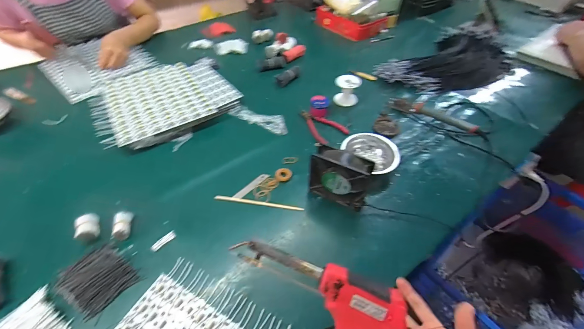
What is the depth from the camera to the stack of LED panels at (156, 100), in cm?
76.8
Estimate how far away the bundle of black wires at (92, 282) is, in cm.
46.0
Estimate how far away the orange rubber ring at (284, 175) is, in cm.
61.1
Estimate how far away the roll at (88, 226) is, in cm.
50.6
